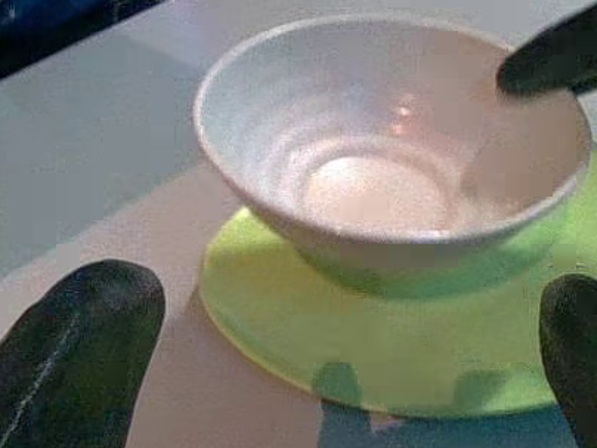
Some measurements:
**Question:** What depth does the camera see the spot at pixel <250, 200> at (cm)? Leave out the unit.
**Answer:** 24.0

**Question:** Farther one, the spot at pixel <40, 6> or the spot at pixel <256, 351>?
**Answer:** spot at pixel <40, 6>

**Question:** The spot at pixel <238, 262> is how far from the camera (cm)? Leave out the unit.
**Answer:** 32.5

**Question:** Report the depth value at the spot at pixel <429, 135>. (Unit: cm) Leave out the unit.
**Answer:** 31.2

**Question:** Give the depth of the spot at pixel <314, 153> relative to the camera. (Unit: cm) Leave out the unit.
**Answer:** 30.9

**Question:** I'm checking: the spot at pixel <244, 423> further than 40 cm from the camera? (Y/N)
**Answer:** N

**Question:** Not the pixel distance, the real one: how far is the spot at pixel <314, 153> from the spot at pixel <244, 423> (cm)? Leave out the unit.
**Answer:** 13.6

